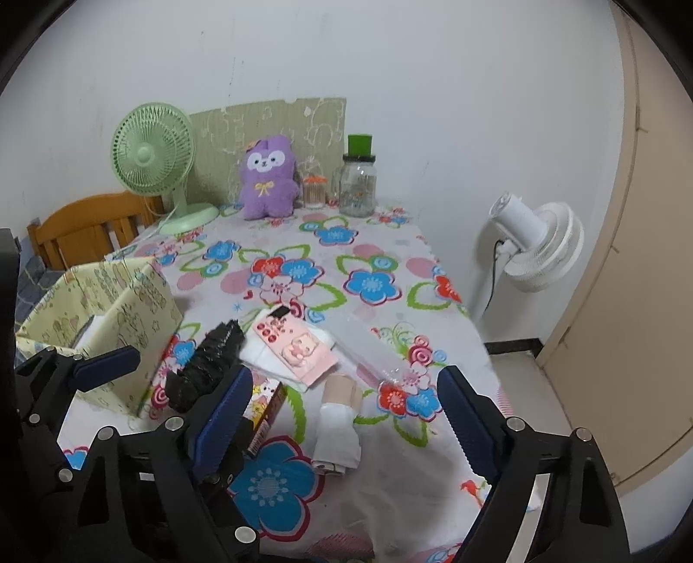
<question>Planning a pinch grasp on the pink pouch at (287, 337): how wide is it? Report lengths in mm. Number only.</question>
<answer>39</answer>
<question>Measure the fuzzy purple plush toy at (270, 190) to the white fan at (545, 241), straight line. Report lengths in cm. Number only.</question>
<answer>69.3</answer>
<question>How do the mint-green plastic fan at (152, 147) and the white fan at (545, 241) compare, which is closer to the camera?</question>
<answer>mint-green plastic fan</answer>
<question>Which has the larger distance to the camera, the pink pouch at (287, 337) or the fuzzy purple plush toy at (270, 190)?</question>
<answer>fuzzy purple plush toy</answer>
